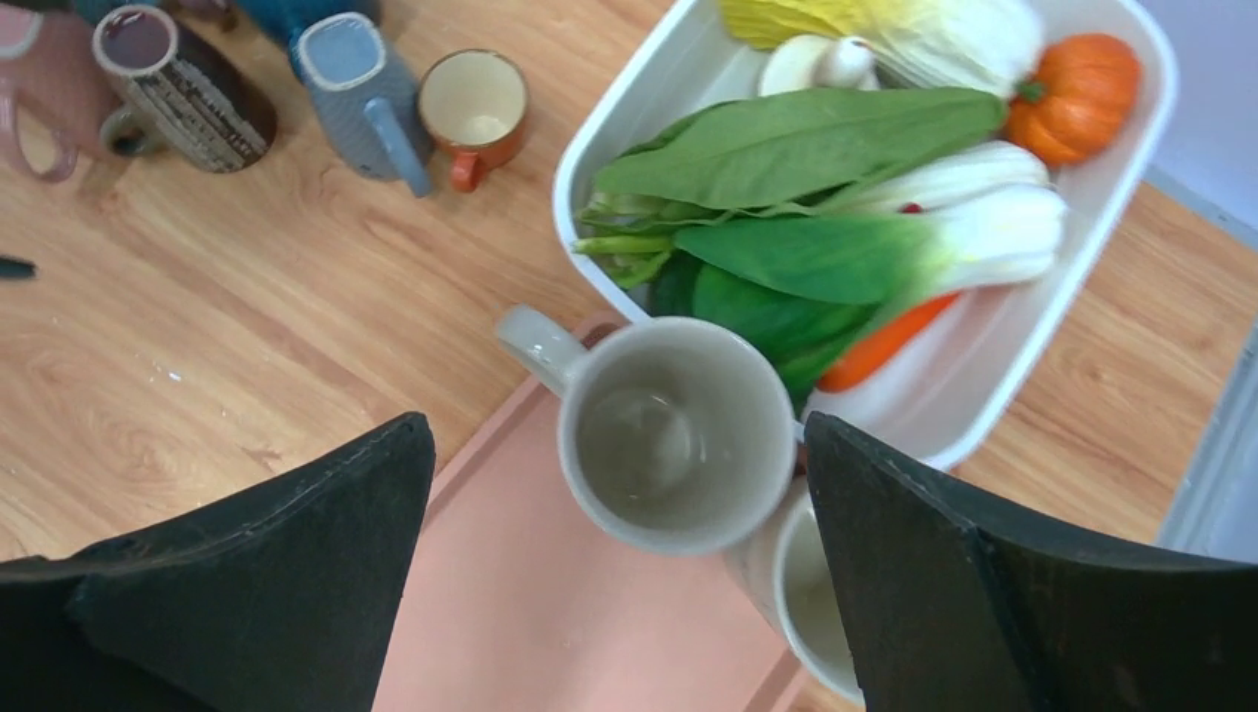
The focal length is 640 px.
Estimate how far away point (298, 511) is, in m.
0.088
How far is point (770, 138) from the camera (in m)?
0.350
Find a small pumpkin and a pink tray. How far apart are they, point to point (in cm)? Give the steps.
Small pumpkin: at (1071, 107), depth ≈ 38.6 cm
Pink tray: at (557, 622), depth ≈ 36.6 cm
Offset across the image ≈ 43.8 cm
Depth offset = 38.6 − 36.6 = 2.0 cm
Total distance = √(offset across the image² + depth offset²) = √(43.8² + 2.0²) = 43.8 cm
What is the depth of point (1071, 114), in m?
0.388
